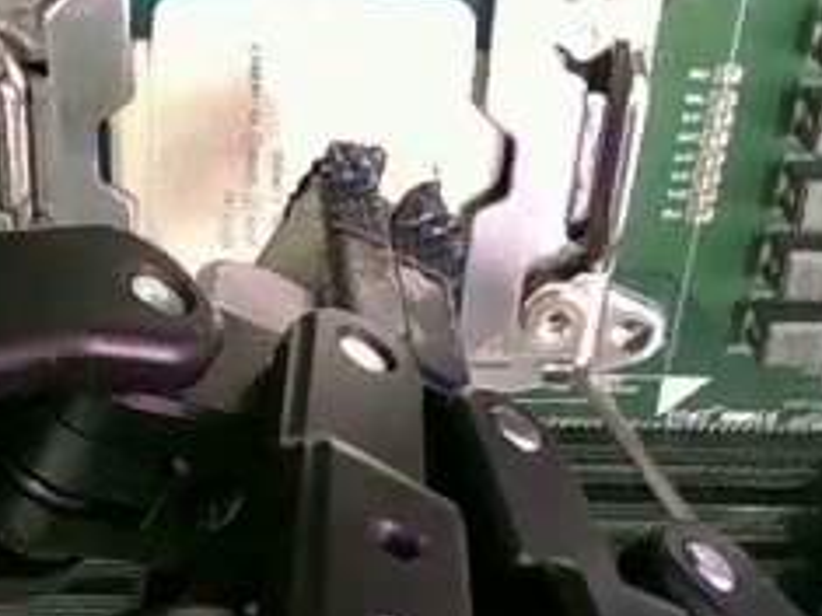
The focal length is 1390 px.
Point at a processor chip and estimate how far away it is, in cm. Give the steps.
Pixel: (257, 78)
Endpoints: (111, 145), (477, 67)
Span in pixels = √((477 - 111)² + (145 - 67)²) = 374 px
Physical span ≈ 4.6 cm
Depth = focal length · physical span / span in pixels = 1390 · 4.6 / 374 = 17.1 cm
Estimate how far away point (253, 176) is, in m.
0.17
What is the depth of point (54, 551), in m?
0.11
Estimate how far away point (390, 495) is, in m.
0.10
